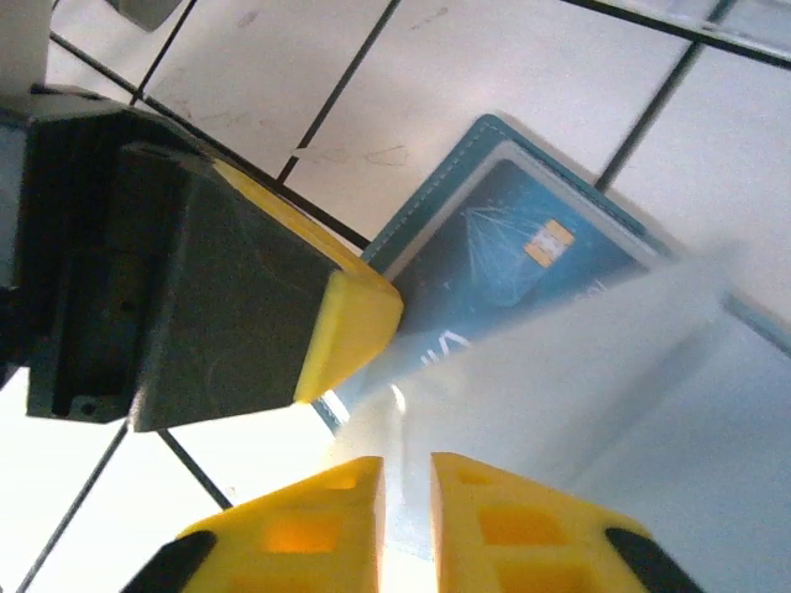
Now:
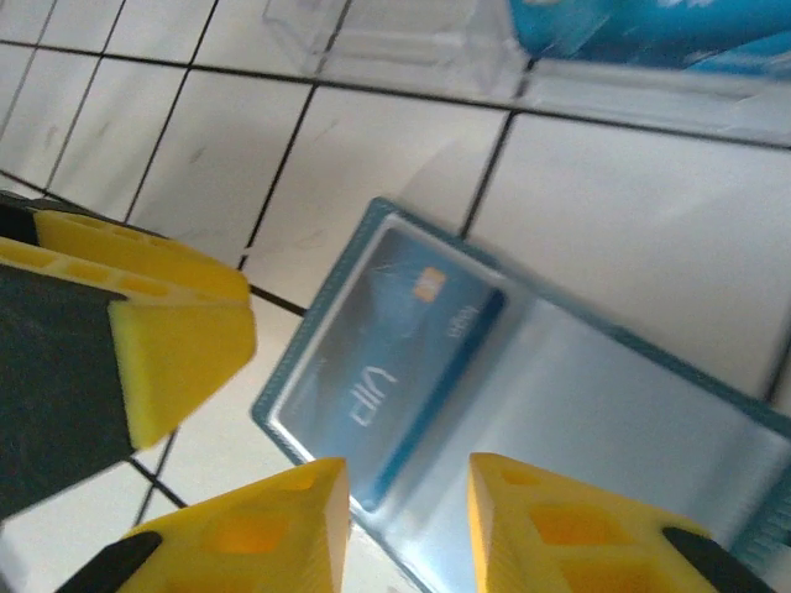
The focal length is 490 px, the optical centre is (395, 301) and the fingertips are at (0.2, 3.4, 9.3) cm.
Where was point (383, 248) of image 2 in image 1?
[491, 184]
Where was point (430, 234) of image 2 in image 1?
[561, 177]
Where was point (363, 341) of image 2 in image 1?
[445, 299]
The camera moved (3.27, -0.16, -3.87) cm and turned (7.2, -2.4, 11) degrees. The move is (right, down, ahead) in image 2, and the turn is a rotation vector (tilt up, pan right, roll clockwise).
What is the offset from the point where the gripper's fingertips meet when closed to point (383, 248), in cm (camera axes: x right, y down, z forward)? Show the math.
In image 1: (491, 184)
Lens distortion: small
Without the rotation = (491, 184) rotated by (-7.2, 2.4, -11) degrees = (492, 229)
Shift in x = 492 - 383 = 109 px
Pixels from centre = 492 - 395 = 97 px
Depth = (focal length × move right - pixels from centre × move ahead) / shift = (490 × 3.27 - 97 × (-3.87)) / 109 = (1602.3 - (-375.39)) / 109 = 1977.69 / 109 = 18.1 cm
Right of the camera = (x - centre x) × depth / focal length = (383 - 395) × 18.1 / 490 = -0.4 cm
Down from the camera = (y - centre y) × depth / focal length = (248 - 301) × 18.1 / 490 = -2.0 cm
Offset = (right, down, depth) - fingertips = (-0.4, -2.0, 18.1) - (0.2, 3.4, 9.3) = (-0.6, -5.4, 8.8) cm
Is that point where the fingertips would close? no
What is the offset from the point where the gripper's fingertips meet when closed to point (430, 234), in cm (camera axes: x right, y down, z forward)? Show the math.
In image 1: (561, 177)
Lens distortion: small
Without the rotation = (561, 177) rotated by (-7.2, 2.4, -11) degrees = (559, 209)
Shift in x = 559 - 430 = 129 px
Pixels from centre = 559 - 395 = 164 px
Depth = (focal length × move right - pixels from centre × move ahead) / shift = (490 × 3.27 - 164 × (-3.87)) / 129 = (1602.3 - (-634.68)) / 129 = 2236.98 / 129 = 17.3 cm
Right of the camera = (x - centre x) × depth / focal length = (430 - 395) × 17.3 / 490 = 1.2 cm
Down from the camera = (y - centre y) × depth / focal length = (234 - 301) × 17.3 / 490 = -2.4 cm
Offset = (right, down, depth) - fingertips = (1.2, -2.4, 17.3) - (0.2, 3.4, 9.3) = (1.0, -5.8, 8.0) cm
Is that point where the fingertips would close? no
